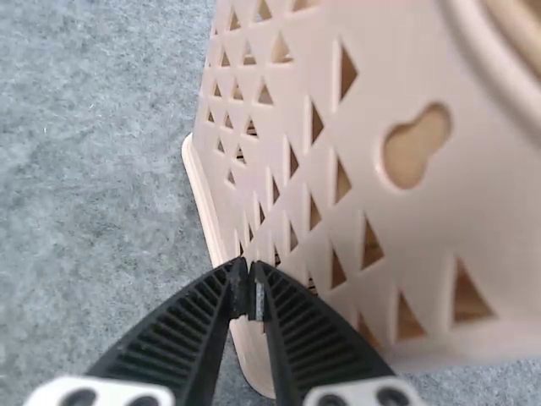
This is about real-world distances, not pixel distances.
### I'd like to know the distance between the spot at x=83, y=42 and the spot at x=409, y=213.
0.226 m

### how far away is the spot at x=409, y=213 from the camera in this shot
0.077 m

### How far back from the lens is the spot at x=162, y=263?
0.178 m

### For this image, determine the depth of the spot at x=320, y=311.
0.101 m

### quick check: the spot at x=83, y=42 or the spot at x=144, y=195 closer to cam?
The spot at x=144, y=195

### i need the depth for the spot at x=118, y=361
0.083 m

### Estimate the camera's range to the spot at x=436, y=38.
0.064 m

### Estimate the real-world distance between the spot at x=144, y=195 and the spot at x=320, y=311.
0.123 m

